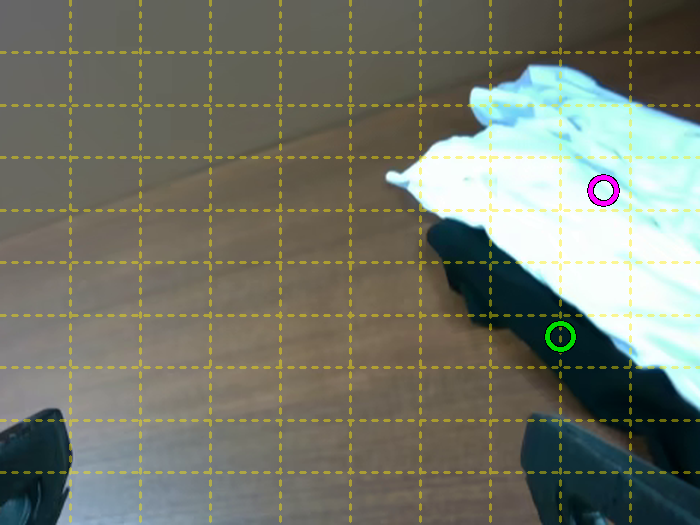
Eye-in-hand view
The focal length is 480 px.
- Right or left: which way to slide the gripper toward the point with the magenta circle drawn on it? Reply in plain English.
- Going by the photo, right.
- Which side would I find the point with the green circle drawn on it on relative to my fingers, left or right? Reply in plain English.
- The answer is right.
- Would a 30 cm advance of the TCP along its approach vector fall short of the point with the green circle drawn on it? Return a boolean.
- false
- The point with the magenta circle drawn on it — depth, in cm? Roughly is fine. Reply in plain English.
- About 34 cm.
